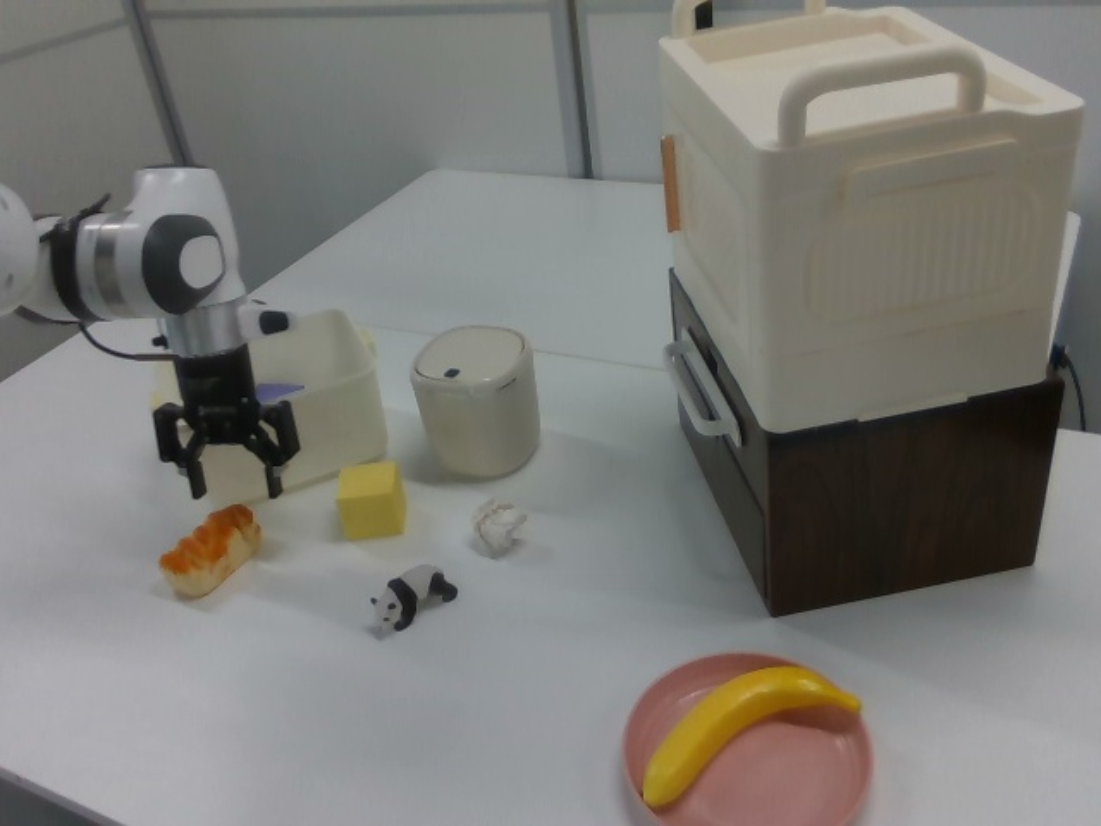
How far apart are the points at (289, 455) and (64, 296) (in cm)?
27.0
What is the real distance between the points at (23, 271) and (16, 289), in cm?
1.4
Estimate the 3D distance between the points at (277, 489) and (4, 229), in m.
0.466
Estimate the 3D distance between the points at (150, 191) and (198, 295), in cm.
10.5
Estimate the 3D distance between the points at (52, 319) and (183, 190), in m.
0.168
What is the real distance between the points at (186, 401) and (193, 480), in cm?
10.3
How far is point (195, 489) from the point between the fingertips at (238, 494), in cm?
4.5
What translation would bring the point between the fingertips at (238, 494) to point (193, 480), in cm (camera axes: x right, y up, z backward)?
-4.5, 1.6, 1.1
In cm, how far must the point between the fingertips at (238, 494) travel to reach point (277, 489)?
5.1
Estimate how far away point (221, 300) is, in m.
1.022
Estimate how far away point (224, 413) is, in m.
1.080
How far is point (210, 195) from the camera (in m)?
0.995
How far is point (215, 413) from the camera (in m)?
1.082
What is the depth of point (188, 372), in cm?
104.1
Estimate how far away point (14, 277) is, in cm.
71.0
